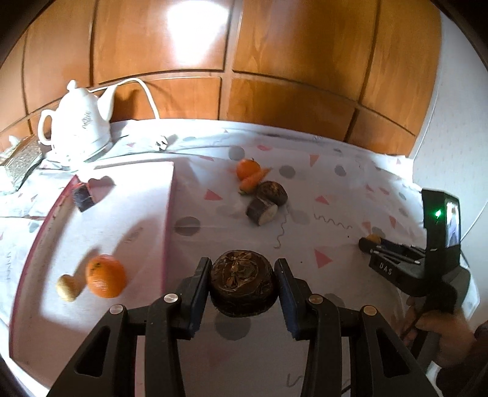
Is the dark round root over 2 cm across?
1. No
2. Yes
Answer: 2. Yes
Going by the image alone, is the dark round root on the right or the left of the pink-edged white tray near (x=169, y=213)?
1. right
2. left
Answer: 1. right
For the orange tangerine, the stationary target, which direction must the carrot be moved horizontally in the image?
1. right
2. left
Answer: 2. left
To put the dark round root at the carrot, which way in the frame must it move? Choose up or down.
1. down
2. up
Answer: 2. up
